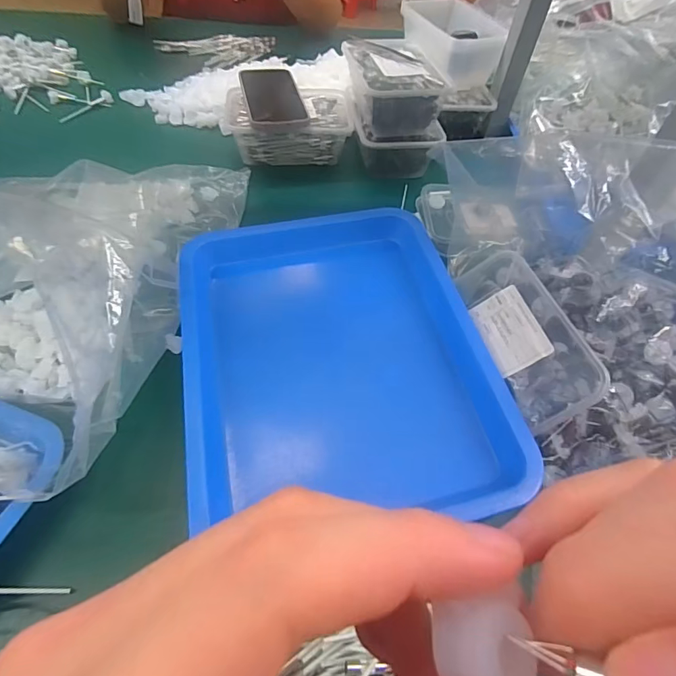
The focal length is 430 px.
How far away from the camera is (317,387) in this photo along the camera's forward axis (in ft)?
1.444

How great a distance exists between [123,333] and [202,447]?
139mm

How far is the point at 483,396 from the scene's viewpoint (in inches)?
14.67

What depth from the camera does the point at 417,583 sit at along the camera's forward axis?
0.064 m

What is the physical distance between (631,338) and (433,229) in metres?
0.250

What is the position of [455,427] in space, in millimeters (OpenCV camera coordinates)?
(107, 80, 387)

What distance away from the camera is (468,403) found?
38.3 centimetres

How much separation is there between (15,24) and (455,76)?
757mm

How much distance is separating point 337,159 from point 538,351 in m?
0.413

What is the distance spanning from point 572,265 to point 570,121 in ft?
0.867

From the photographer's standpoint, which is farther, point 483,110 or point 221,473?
point 483,110

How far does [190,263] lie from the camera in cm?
42.9

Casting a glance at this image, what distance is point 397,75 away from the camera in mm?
514

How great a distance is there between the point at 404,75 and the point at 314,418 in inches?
17.04

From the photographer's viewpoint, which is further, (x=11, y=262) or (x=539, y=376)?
(x=11, y=262)

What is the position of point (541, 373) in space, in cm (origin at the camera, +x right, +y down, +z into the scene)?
(18.1, 3.1, 37.1)

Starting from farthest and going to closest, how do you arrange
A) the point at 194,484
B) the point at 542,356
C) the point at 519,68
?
1. the point at 519,68
2. the point at 542,356
3. the point at 194,484

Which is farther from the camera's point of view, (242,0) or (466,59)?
(242,0)

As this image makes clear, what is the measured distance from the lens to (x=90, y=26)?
802 mm

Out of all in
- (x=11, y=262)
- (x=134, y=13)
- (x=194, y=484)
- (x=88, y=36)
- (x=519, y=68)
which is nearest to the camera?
(x=194, y=484)

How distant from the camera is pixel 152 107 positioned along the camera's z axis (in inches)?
25.71

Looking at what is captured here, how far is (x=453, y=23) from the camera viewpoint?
674 millimetres

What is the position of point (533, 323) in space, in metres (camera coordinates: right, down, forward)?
(0.177, -0.013, 0.377)
